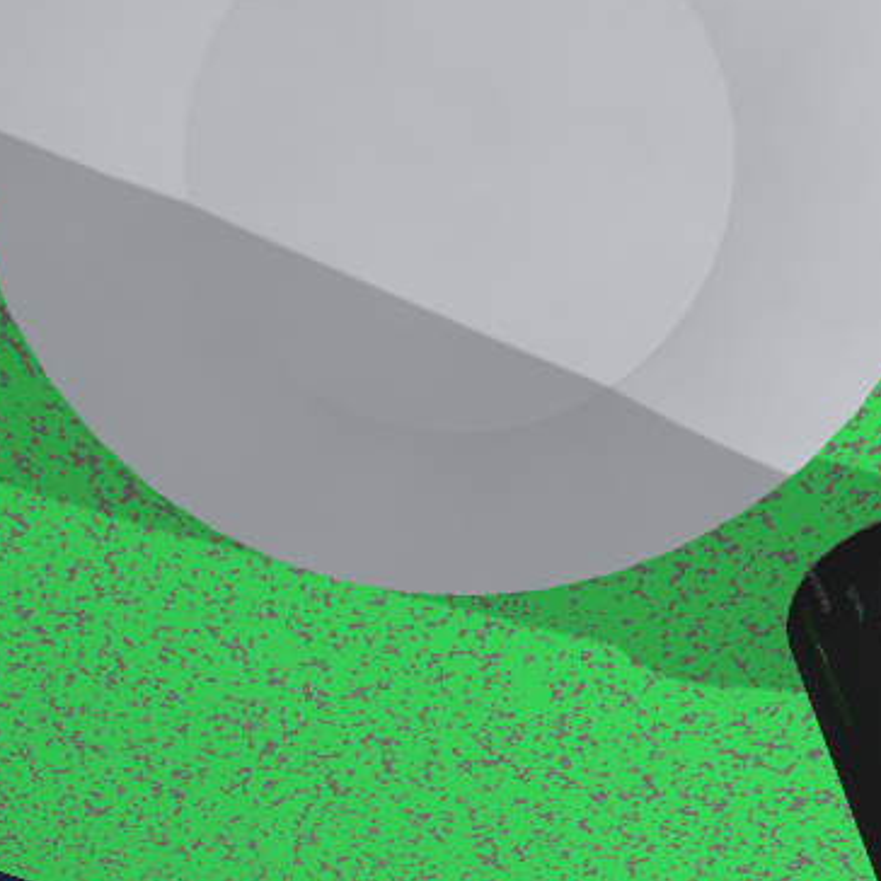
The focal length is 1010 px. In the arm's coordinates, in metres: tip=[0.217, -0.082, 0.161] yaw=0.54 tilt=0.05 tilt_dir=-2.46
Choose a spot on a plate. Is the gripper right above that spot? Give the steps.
Plate: at (468, 165)
Going straight down, the gripper lands at: (452, 162)
Offset right in the image ≈ 0.004 m
Offset up in the image ≈ -0.001 m
Image right, in the arm's axes = (cos(yaw), sin(yaw)) = (cos(0.54), sin(0.54)) = (0.858, 0.514)
Image up, in the arm's axes = (-sin(yaw), cos(yaw)) = (-0.514, 0.858)
Move = offset right × image right + offset up × image up = 0.004 × (0.858, 0.514) + (-0.001) × (-0.514, 0.858) = (0.004, 0.001) m
Goal = tip + move = (0.217, -0.082) + (0.004, 0.001) = (0.221, -0.081) m
Length of the move = √(0.004² + 0.001²) = 0.004 m
Lined up (within 0.02 m)? 0.004 < 0.02, so yes
